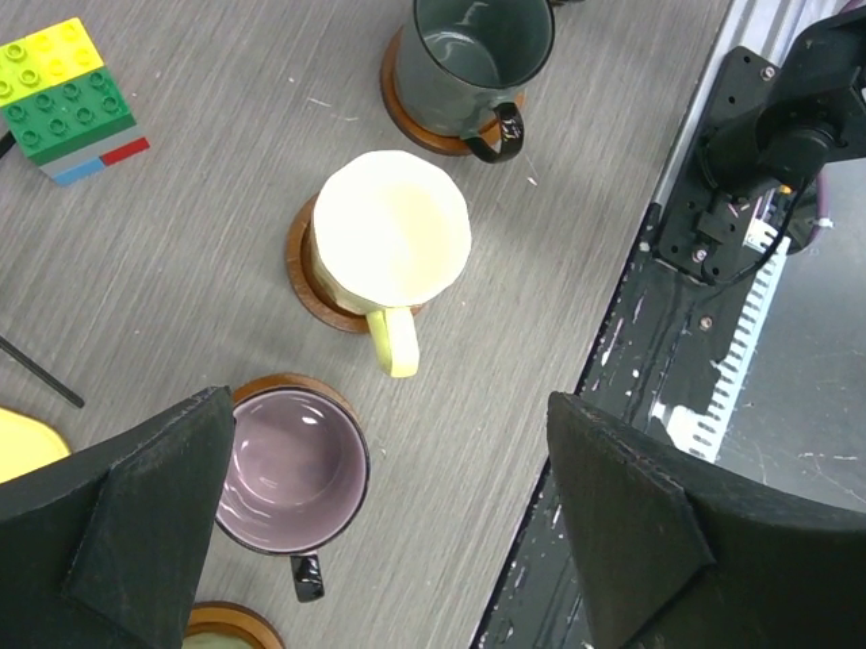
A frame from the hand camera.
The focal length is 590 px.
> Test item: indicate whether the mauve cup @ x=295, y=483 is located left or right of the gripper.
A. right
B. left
B
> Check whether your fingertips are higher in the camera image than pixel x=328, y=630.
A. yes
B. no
A
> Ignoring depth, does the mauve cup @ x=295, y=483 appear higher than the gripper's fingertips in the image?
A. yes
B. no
B
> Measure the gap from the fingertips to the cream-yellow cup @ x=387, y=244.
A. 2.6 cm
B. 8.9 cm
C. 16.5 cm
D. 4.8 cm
C
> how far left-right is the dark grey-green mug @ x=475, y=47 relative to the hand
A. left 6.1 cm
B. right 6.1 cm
B
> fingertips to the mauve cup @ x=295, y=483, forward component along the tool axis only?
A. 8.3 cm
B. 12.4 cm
A
